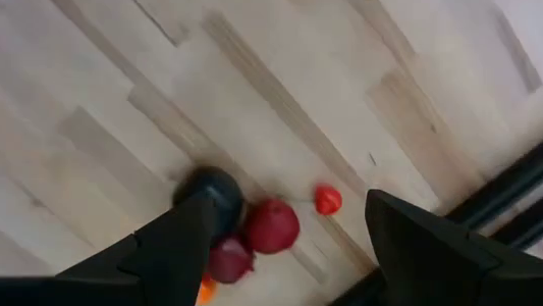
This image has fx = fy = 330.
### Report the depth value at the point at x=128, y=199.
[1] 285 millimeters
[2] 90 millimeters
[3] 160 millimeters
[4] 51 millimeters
[1] 285 millimeters

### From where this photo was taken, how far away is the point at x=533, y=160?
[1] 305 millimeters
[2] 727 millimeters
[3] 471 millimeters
[1] 305 millimeters

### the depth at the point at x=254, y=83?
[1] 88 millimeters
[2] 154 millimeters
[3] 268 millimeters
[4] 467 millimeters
[3] 268 millimeters

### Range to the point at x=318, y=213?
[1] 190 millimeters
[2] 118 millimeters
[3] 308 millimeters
[3] 308 millimeters

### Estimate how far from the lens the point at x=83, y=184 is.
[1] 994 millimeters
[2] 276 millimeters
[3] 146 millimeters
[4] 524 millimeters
[2] 276 millimeters

